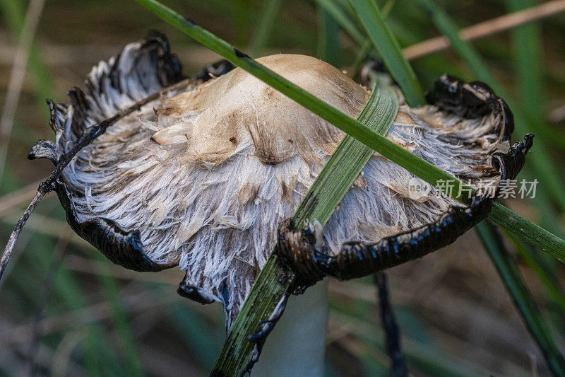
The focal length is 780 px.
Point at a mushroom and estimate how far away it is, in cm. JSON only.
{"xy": [249, 162], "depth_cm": 10.8}
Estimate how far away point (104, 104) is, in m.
0.134
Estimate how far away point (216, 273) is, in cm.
10.5
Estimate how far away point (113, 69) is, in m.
0.137
